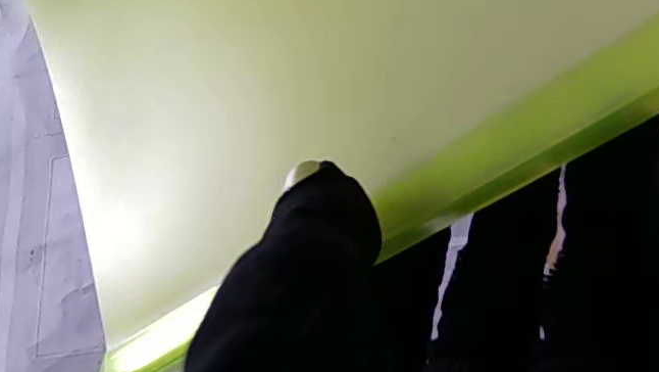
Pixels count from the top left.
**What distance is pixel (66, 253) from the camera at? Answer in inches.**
approximately 26.1 in

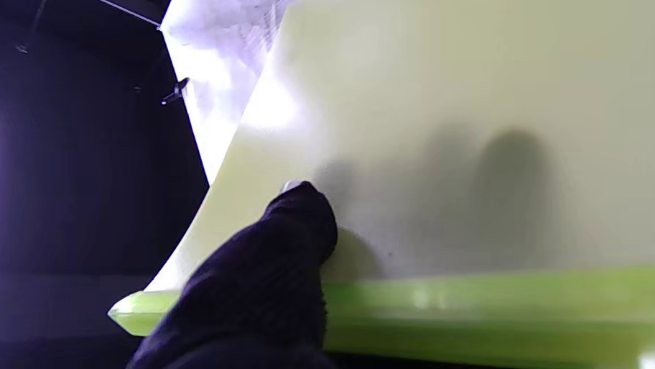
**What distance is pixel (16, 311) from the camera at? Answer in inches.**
approximately 77.6 in

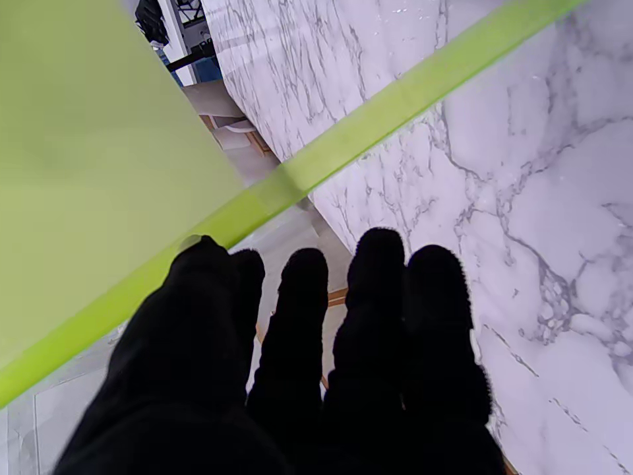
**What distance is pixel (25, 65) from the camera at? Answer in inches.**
approximately 5.9 in

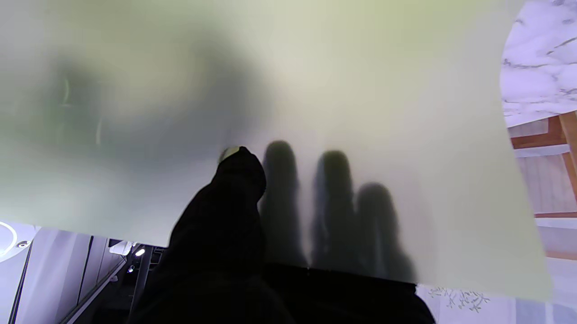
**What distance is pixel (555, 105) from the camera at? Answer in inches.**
approximately 11.2 in

